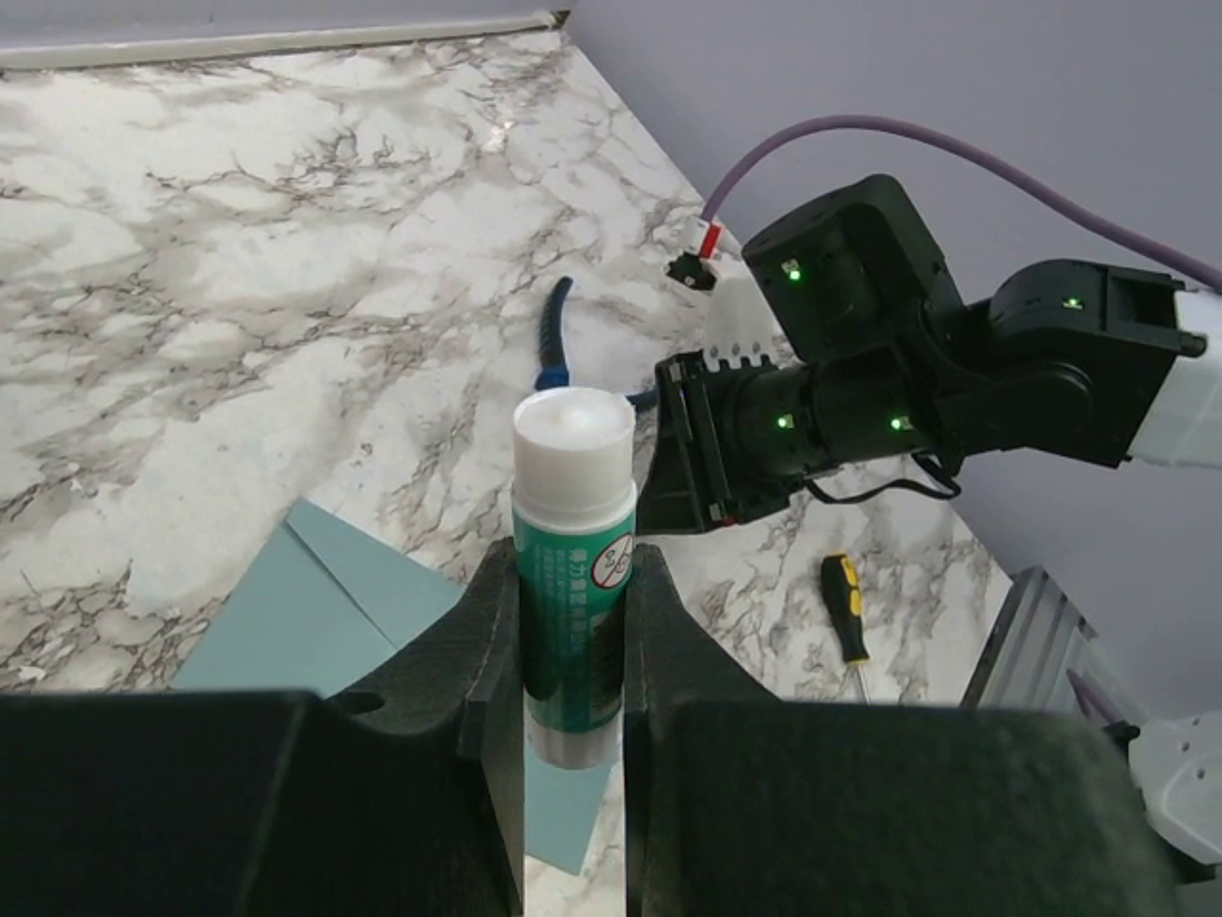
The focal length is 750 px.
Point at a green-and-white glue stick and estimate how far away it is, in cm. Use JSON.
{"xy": [575, 491], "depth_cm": 10.6}
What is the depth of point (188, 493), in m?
0.369
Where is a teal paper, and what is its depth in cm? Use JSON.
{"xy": [319, 612], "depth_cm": 37.6}
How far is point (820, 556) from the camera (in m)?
0.596
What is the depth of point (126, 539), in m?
0.346
